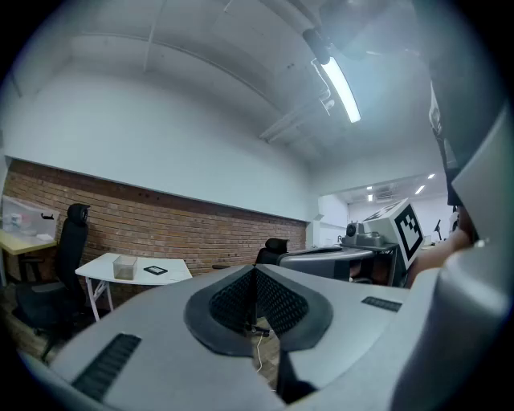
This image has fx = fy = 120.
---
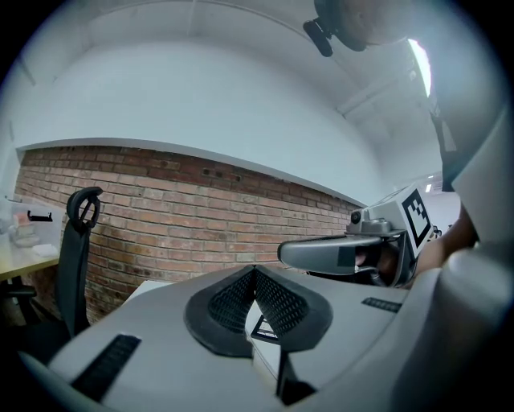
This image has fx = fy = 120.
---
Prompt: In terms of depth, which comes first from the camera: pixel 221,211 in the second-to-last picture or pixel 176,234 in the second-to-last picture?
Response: Pixel 176,234 in the second-to-last picture

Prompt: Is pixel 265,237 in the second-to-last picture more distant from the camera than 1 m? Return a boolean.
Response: True

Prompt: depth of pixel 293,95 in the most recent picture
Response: 0.90 m

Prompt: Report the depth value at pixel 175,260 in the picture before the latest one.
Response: 1.08 m

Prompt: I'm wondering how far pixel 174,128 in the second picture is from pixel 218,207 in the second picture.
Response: 0.48 m

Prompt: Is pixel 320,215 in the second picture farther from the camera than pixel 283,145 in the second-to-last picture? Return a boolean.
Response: False

